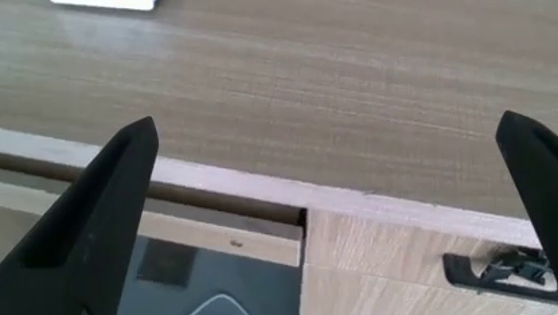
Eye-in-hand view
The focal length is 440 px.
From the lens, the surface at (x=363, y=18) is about 38.8 cm away.
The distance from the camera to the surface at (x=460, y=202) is 28.2 cm.
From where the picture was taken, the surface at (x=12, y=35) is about 36.9 cm away.
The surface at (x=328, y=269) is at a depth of 42.4 cm.
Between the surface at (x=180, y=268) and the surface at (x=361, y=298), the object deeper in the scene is the surface at (x=180, y=268).
